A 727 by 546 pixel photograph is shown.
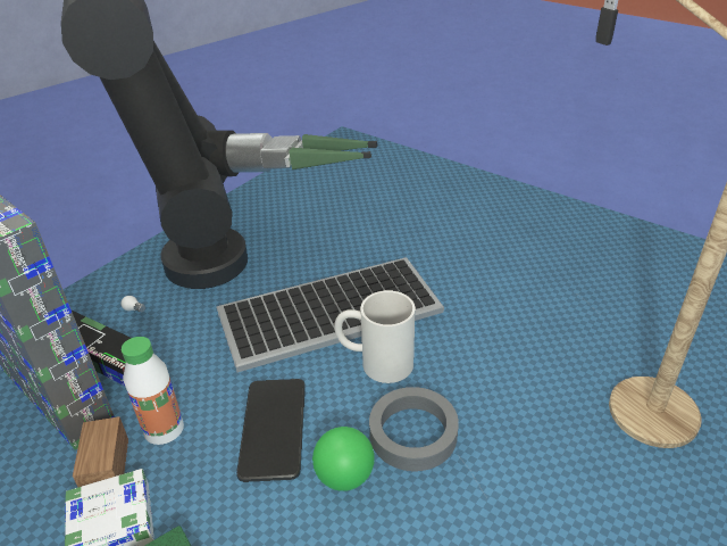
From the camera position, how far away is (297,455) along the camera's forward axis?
735 mm

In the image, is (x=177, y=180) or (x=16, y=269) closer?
(x=16, y=269)

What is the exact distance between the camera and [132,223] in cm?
252.4

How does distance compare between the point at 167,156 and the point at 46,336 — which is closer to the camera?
the point at 46,336

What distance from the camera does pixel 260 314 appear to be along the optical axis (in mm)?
915

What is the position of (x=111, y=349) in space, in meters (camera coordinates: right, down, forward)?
(-0.322, 0.098, 0.838)

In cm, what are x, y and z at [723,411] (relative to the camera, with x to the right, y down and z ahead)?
(43.8, 16.8, 77.4)

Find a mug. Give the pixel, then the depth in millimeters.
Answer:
[383,340], 783 millimeters

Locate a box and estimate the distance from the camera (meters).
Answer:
[110, 512], 0.664 meters

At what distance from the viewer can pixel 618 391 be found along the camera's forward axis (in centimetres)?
78.6

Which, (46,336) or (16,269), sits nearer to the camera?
(16,269)

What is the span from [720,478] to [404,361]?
0.378 m

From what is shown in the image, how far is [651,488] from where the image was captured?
2.279 feet

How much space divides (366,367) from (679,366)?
1.218 feet

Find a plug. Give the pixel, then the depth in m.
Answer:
(607, 22), 0.619 m

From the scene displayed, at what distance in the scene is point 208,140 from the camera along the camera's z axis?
1032 mm

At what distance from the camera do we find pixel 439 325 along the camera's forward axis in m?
0.910

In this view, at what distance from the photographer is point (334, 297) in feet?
3.082

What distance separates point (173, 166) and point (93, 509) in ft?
1.450

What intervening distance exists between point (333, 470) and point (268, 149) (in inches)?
21.20
